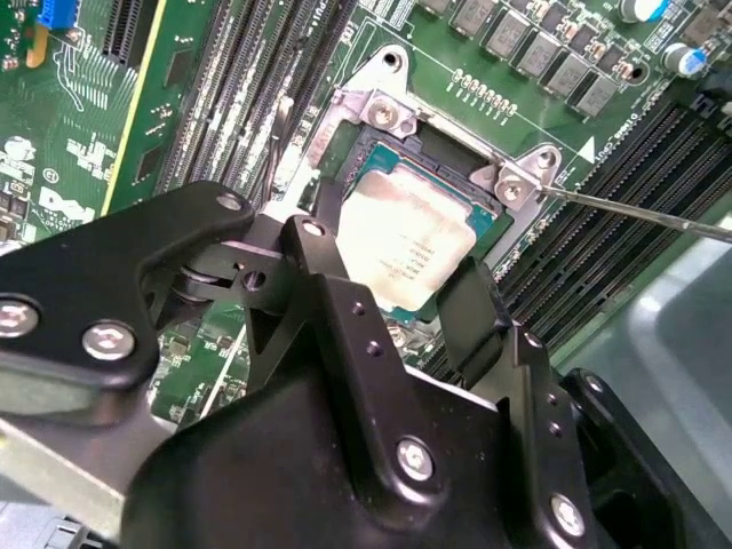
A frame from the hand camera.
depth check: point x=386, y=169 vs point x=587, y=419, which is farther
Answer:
Point x=386, y=169
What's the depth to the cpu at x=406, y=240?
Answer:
Approx. 0.148 m
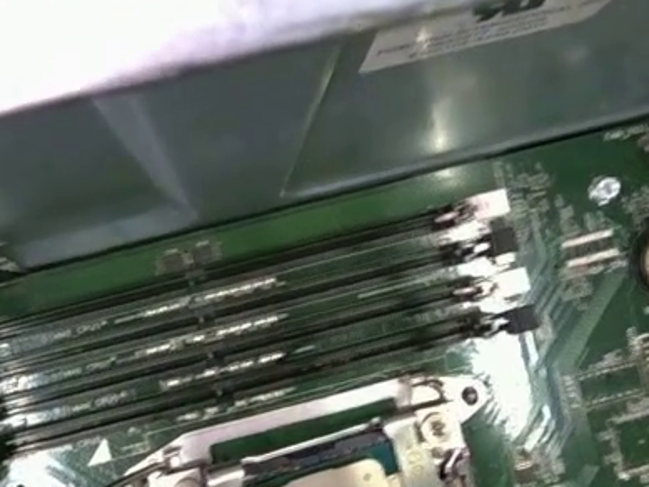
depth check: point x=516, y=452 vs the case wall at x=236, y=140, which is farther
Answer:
Point x=516, y=452
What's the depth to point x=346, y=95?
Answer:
Approx. 0.094 m
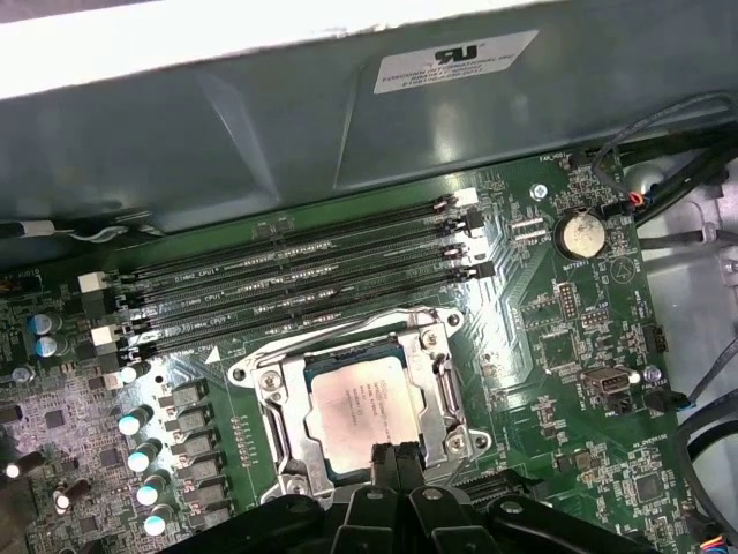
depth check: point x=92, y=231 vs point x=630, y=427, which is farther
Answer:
Point x=630, y=427
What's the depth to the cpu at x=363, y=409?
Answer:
Approx. 0.191 m
